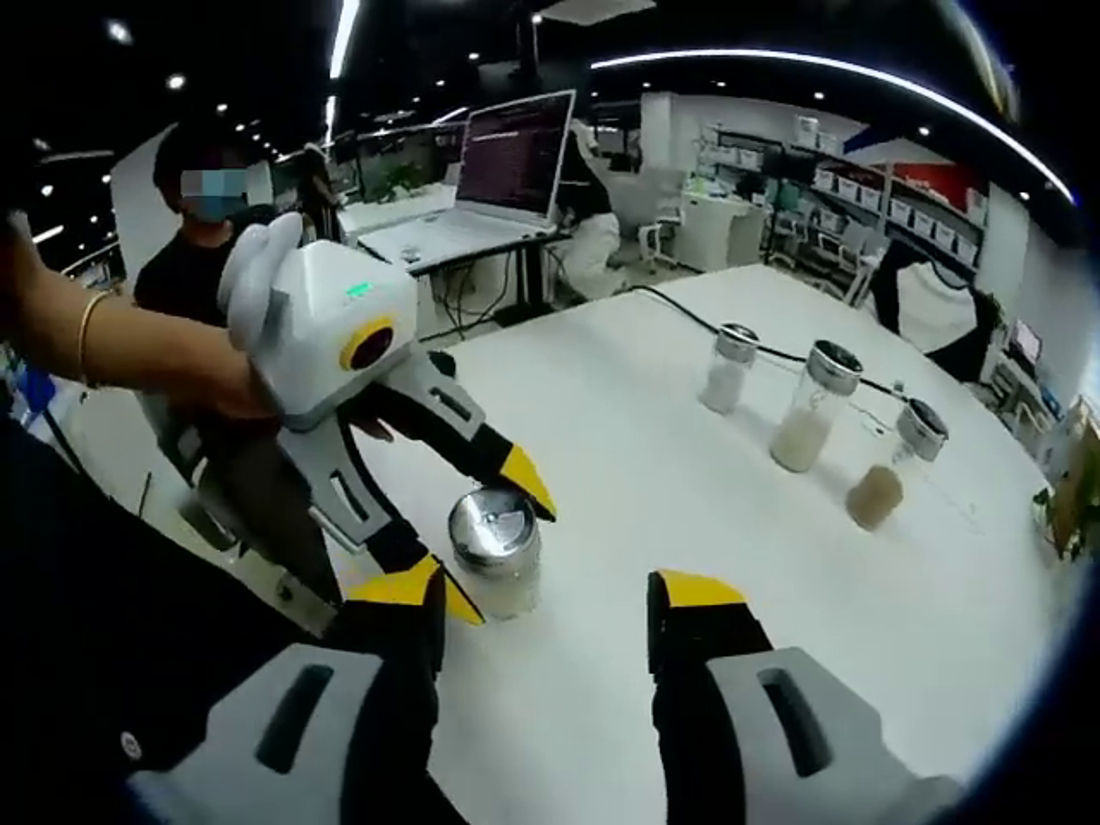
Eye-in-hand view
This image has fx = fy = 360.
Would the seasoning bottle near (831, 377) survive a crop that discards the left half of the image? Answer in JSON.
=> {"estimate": "yes"}
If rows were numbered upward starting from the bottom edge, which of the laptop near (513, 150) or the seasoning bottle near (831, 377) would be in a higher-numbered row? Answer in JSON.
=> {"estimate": "the laptop"}
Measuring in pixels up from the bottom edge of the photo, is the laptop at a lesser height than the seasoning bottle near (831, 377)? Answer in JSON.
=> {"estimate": "no"}
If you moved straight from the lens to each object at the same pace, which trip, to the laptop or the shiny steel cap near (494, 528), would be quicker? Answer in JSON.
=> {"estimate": "the shiny steel cap"}
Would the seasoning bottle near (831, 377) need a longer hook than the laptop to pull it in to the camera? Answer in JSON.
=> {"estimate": "no"}
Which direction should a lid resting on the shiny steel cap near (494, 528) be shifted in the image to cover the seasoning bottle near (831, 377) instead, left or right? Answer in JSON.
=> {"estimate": "right"}
